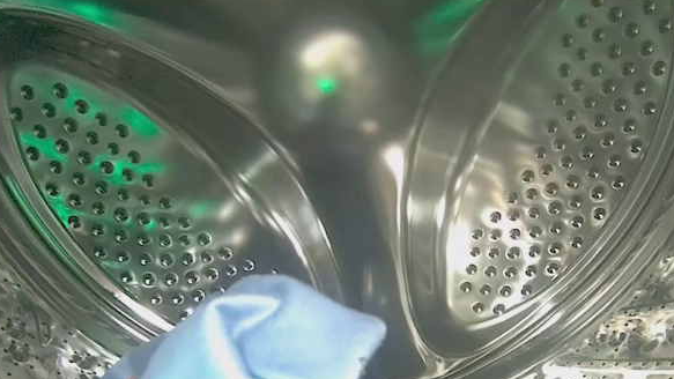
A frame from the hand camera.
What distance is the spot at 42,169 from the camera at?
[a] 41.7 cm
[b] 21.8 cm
[a]

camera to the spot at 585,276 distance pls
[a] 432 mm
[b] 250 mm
[a]

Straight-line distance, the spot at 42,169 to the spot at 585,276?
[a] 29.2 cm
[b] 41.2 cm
[b]

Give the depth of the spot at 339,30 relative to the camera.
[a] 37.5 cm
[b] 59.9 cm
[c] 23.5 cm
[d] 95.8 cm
[a]

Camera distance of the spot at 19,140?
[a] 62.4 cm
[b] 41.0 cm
[b]

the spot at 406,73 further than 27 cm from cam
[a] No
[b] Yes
[b]

